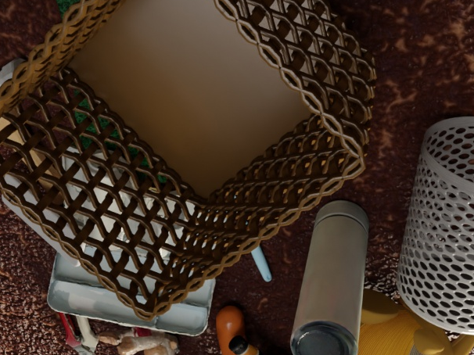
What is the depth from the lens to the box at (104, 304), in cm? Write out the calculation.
Edges: (50, 282), (209, 309)
True size across the line of sight ~ 20.3 cm
Size in the image = sqrt((209 - 50)**2 + (309 - 282)**2) = 161 px
Focal length ~ 720 px
Distance = focal length * true size / size in the image = 720 * 20.3 / 161 = 90.8 cm
